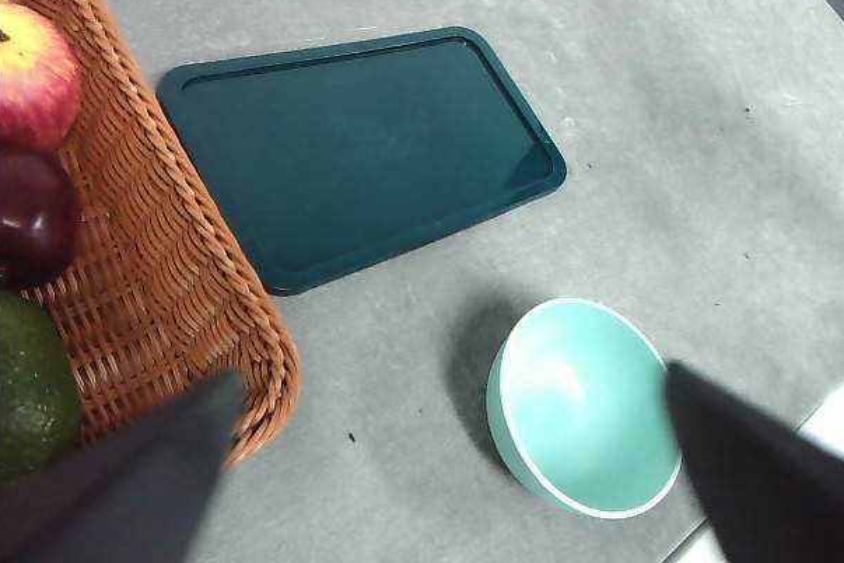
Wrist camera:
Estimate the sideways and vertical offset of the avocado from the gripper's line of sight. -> Left 16.0 centimeters; down 7.7 centimeters
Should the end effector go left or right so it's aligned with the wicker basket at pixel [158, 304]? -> Left
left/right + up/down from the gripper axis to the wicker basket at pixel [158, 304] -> Left 14.8 centimeters; down 7.6 centimeters
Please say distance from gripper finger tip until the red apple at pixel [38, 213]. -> 23.3 centimeters
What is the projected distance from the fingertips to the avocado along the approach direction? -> 10.0 centimeters
